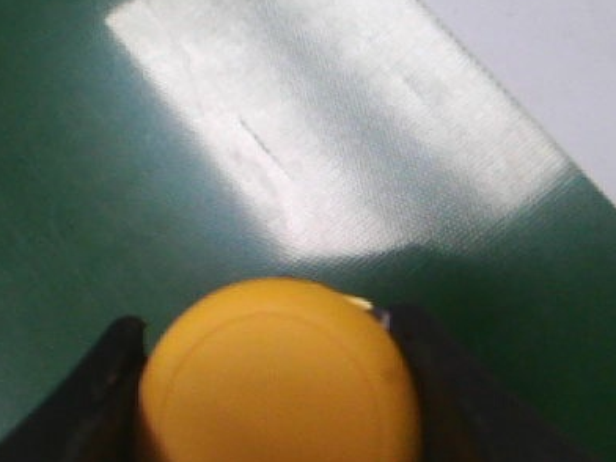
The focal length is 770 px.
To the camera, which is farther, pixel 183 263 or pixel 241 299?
pixel 183 263

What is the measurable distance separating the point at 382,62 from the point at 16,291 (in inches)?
4.06

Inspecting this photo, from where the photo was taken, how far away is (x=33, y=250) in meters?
0.185

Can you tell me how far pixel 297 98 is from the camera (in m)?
0.184

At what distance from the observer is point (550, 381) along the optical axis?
175mm

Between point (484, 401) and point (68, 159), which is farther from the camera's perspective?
point (68, 159)

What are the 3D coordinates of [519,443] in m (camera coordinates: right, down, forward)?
(0.021, 0.021, 0.082)

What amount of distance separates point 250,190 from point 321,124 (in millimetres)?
23

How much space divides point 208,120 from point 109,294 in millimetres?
48

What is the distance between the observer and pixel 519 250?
17.7cm

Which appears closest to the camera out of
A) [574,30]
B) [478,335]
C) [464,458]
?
[464,458]

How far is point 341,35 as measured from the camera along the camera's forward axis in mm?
184

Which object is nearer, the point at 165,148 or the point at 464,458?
the point at 464,458

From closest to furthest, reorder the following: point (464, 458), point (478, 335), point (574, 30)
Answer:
point (464, 458)
point (478, 335)
point (574, 30)

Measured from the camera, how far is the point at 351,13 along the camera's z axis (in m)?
0.184

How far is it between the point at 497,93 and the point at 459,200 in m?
0.026

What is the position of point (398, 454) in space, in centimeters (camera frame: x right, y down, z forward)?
(1.0, 2.5, 9.2)

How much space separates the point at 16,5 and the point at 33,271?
68 millimetres

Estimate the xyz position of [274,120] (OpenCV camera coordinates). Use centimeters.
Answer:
(-0.8, -2.7, 18.4)

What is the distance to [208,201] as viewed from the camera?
0.600 feet

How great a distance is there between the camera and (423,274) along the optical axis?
178 mm

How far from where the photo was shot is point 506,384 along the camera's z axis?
0.175 m

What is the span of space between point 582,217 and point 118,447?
122 millimetres
